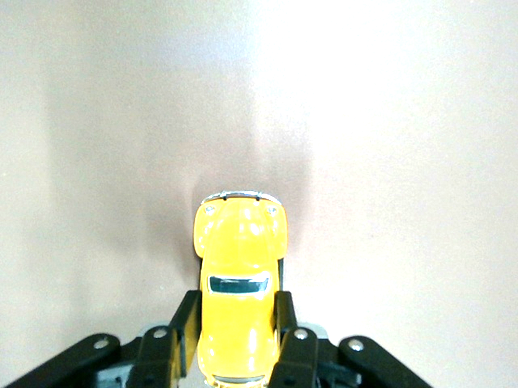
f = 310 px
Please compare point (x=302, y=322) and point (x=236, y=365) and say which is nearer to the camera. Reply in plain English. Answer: That's point (x=236, y=365).
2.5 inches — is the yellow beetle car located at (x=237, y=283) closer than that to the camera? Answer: No
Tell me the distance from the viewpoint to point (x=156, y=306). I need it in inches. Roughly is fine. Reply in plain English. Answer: I'd estimate 7 inches.
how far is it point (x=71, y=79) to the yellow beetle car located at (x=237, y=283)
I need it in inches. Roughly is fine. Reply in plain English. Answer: Looks like 5 inches.
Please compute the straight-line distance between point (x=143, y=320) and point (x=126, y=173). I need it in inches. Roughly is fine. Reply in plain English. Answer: About 3 inches.
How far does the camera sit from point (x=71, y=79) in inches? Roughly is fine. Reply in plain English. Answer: 6 inches.
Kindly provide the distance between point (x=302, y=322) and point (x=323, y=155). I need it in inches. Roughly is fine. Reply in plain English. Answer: About 4 inches, straight-line.
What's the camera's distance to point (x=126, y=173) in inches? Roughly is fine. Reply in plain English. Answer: It's 6 inches away.
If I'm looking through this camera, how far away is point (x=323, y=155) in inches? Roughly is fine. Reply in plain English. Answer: Estimated at 7 inches.
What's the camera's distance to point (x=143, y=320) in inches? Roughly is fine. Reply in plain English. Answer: 7 inches, roughly.
